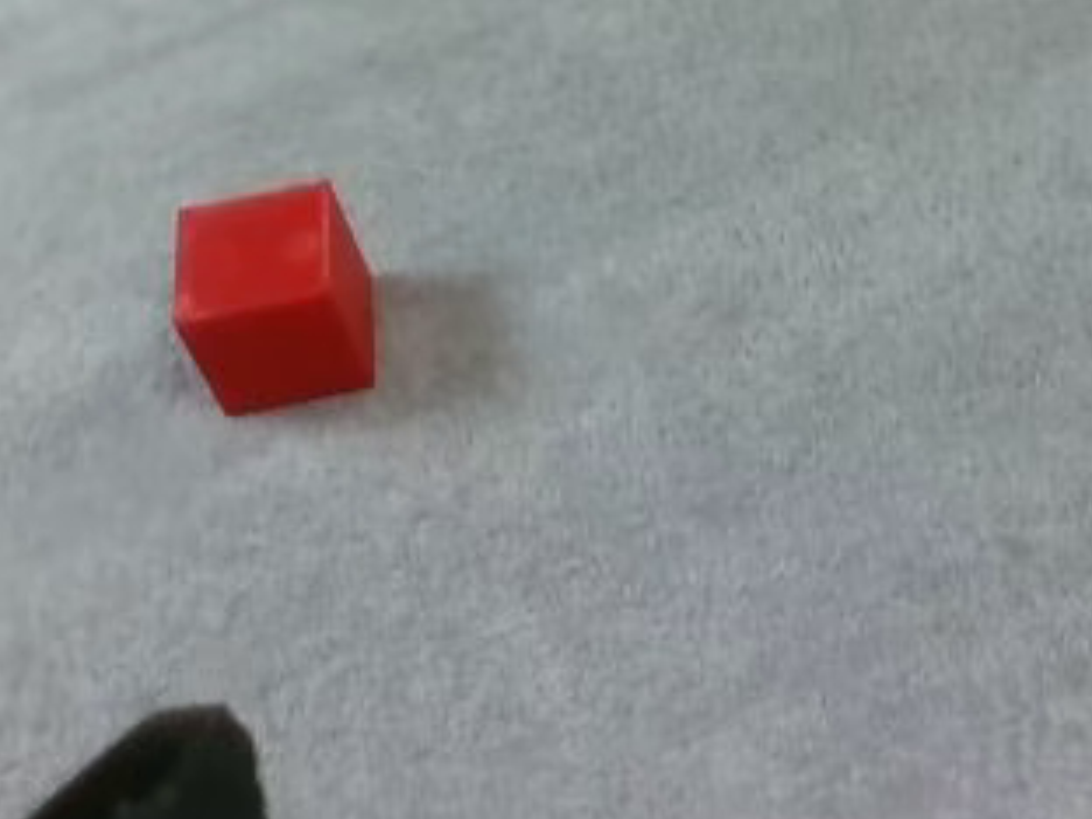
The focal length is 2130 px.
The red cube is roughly 50 millimetres across.
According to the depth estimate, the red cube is 507 millimetres from the camera.
